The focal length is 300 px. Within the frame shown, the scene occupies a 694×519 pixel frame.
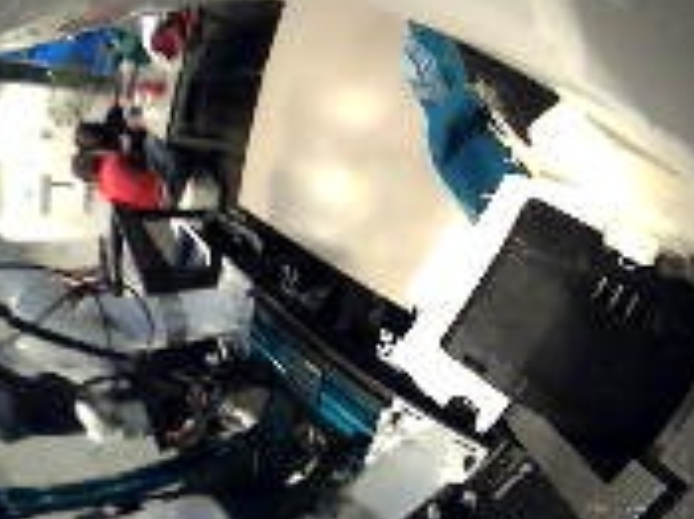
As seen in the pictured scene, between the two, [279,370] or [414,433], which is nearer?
[414,433]

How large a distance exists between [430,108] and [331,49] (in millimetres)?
267

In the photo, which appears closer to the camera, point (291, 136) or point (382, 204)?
point (382, 204)

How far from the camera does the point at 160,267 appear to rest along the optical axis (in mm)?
787

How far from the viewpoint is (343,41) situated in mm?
440

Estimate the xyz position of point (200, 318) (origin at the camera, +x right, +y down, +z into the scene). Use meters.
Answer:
(-0.273, 0.117, 0.547)

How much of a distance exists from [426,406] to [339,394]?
0.489ft

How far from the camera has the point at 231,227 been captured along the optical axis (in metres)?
1.088

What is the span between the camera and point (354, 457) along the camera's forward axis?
43.0 centimetres

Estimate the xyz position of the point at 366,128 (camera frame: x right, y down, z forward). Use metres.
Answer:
(0.026, -0.197, 0.426)

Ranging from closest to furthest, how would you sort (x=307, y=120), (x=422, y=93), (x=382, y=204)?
(x=422, y=93)
(x=382, y=204)
(x=307, y=120)

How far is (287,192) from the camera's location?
1.879 ft

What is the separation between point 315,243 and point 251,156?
29.5 centimetres

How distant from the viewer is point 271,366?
56.7 cm

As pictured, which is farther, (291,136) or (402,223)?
(291,136)

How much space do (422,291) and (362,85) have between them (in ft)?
1.076

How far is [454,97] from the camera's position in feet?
0.792

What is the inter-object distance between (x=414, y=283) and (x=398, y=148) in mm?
188

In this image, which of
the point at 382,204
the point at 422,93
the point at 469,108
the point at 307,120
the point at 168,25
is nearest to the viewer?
the point at 469,108

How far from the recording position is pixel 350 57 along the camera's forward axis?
1.412ft

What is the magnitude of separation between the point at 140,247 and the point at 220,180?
1.333m

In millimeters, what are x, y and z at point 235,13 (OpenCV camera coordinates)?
(-982, -1874, 1837)

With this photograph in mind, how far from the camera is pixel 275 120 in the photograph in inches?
23.15
